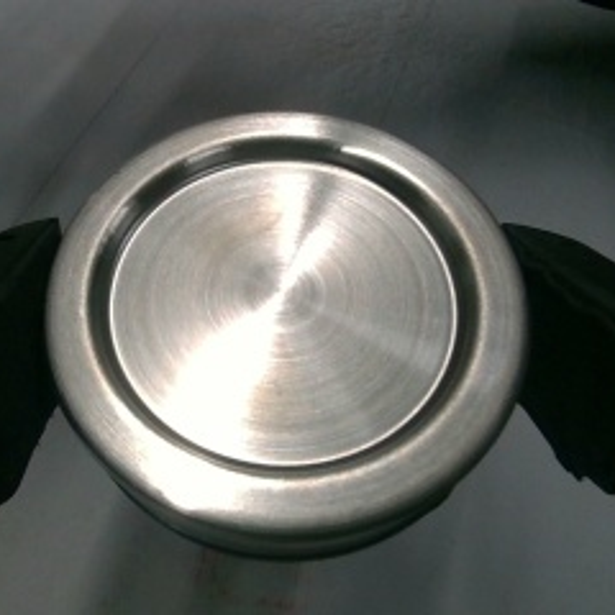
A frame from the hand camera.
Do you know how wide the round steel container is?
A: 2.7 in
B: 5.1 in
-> A
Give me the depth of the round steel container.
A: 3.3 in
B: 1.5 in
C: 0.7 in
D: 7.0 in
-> A
